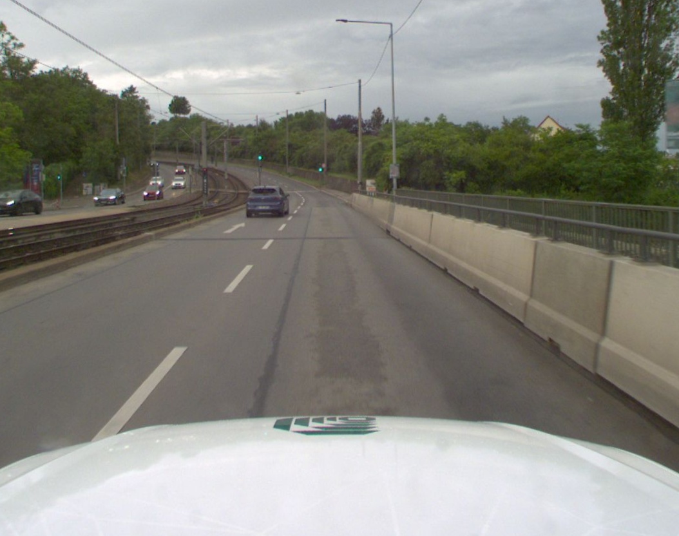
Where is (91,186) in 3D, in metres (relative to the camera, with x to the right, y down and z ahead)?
(-30.59, -9.87, 74.85)

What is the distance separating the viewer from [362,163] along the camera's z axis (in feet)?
216

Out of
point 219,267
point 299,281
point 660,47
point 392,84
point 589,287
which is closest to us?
point 589,287

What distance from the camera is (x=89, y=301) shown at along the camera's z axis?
8269mm

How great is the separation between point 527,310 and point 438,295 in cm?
181

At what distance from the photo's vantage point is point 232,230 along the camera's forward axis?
19.9 metres

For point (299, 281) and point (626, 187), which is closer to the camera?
point (299, 281)

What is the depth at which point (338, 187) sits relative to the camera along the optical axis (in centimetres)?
7741

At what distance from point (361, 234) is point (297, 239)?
211cm

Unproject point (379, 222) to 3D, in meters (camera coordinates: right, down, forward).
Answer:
(1.35, -1.62, 22.19)

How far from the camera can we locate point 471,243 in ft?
30.9

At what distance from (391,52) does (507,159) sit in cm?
1745

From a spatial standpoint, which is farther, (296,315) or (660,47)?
(660,47)

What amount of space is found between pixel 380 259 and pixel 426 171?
104ft

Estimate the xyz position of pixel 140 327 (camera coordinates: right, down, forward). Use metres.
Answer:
(-2.13, 0.61, 6.73)

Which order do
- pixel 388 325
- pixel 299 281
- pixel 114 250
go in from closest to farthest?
pixel 388 325 → pixel 299 281 → pixel 114 250

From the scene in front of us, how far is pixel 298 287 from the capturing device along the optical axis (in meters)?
9.22

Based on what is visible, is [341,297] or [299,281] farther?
[299,281]

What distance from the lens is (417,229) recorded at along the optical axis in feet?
46.6

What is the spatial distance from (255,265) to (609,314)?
24.7ft

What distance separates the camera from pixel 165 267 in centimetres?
1144

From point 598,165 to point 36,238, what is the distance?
37.1m

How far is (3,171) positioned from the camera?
42.6 metres
